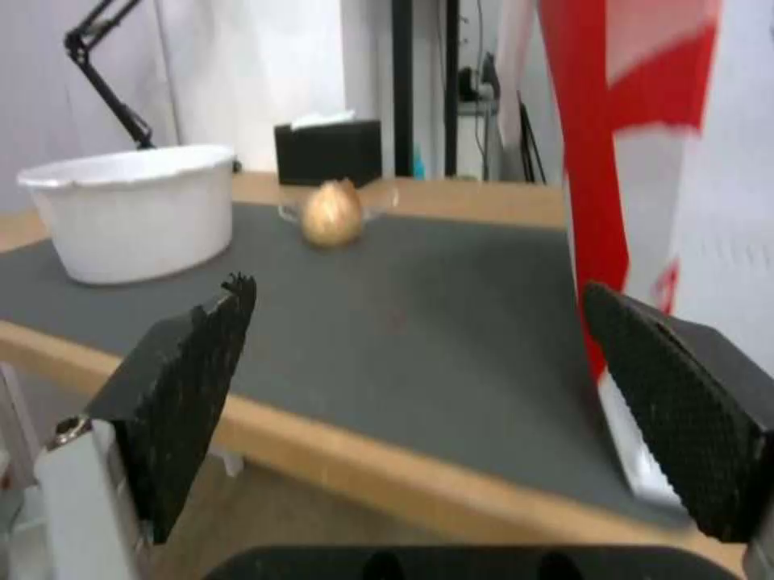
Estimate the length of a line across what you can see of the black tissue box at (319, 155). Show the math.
Physical size ≈ 22.8 cm
Edge pixels: (277, 158), (381, 152)
Apparent size = sqrt((381 - 277)^2 + (158 - 152)^2) = 104 px
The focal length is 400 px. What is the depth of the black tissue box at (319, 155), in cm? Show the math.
Distance = focal length * physical size / apparent size = 400 * 22.8 / 104 = 87.7 cm
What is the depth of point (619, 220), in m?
0.210
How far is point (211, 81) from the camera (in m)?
1.043
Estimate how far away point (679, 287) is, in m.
0.191
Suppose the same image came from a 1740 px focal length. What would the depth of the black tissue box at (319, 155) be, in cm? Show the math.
Distance = focal length * physical size / apparent size = 1740 * 22.8 / 104 = 381.5 cm
